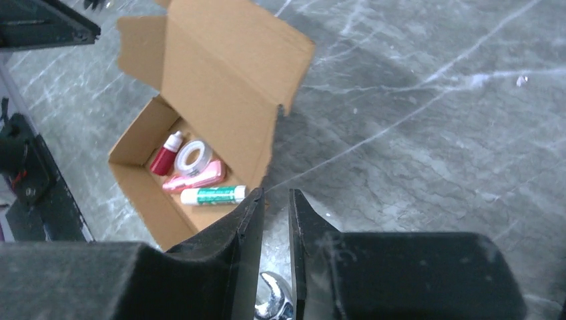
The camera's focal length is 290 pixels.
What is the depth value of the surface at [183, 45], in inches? about 10.9 in
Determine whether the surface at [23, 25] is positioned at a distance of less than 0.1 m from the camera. no
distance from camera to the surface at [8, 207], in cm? about 48.3 cm
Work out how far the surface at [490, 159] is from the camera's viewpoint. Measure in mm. about 241 mm
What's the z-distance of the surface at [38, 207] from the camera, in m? about 0.454 m
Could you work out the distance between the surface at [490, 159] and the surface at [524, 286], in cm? about 9.9 cm
